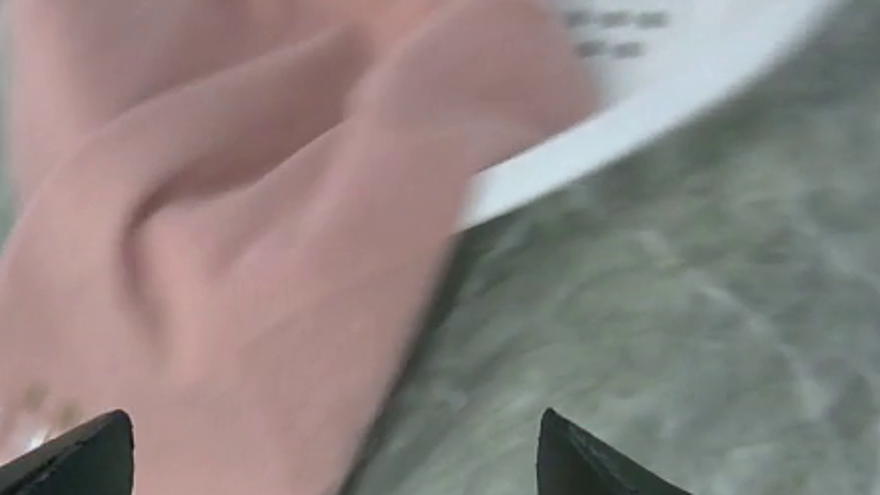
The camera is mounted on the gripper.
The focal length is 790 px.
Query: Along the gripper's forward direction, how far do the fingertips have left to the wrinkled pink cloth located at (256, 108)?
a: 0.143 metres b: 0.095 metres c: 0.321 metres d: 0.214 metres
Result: a
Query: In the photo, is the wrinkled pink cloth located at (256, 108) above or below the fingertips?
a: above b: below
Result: a
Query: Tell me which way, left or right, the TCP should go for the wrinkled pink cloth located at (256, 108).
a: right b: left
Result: b
